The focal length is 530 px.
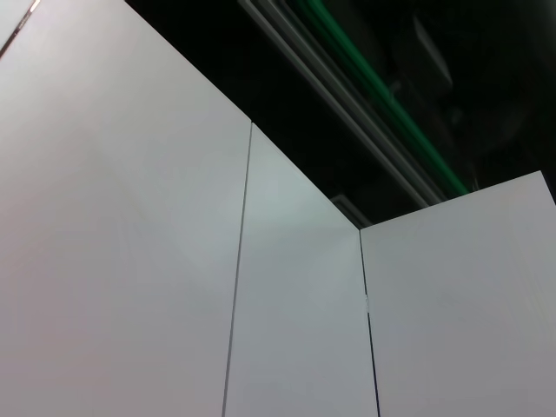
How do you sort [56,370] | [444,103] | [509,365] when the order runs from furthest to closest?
[444,103], [509,365], [56,370]

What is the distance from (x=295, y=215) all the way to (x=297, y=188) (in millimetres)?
78

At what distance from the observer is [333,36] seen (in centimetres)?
266.2

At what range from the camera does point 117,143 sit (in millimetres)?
658

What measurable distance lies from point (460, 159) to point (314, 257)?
2607mm

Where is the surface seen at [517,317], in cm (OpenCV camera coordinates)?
(43.2, 18.8, 94.2)

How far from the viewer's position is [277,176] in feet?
3.322

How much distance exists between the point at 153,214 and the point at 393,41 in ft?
7.940

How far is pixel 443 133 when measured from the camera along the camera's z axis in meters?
3.182

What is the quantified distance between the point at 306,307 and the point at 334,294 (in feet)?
0.426

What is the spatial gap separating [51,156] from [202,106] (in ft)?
1.151

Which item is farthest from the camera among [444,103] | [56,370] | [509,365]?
[444,103]

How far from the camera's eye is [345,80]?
2777 mm

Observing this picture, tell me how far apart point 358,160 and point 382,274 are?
198.6cm

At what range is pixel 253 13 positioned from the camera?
97.29 inches

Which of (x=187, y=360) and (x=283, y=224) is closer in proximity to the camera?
(x=187, y=360)

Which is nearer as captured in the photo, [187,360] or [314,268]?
[187,360]

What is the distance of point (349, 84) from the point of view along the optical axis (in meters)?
2.797

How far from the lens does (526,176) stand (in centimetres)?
113.6

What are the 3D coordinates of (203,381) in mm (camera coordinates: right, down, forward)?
(-79, 199, 618)

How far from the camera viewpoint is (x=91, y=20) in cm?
71.5

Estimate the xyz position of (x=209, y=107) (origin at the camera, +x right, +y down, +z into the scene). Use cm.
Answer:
(-10.5, -17.4, 89.0)

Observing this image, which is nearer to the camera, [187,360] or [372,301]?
[187,360]
